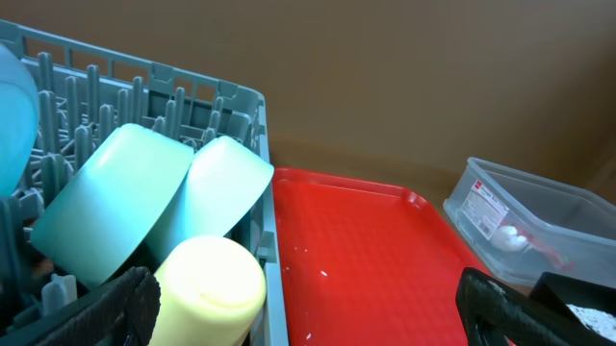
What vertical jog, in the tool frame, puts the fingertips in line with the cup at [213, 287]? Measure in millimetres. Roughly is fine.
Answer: 48 millimetres down
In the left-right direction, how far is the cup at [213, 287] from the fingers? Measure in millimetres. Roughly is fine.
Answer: 47 millimetres left
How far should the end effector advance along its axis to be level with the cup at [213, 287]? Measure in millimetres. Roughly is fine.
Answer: 44 millimetres
